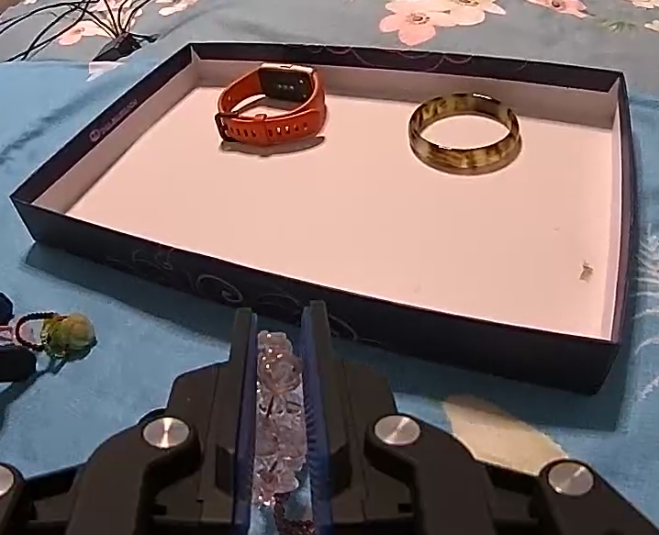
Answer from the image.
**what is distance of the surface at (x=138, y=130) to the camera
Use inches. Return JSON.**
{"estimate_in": 14}

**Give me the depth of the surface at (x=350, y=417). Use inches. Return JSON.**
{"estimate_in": 3}

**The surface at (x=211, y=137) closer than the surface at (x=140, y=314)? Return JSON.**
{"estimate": false}

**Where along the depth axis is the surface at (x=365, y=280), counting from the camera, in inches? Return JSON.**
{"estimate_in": 10}

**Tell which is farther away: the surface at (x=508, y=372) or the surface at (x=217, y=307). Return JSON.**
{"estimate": "surface at (x=217, y=307)"}

